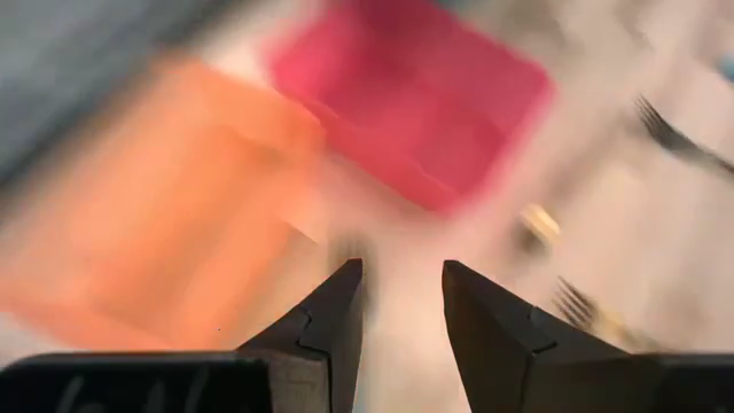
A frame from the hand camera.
**Identify whether the orange bin @ <150, 207> is left or right of the gripper in the image. Format: JSON**
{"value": "left"}

**At what distance from the camera does the orange bin @ <150, 207> appear? Report lengths in cm. Format: JSON**
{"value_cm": 27.0}

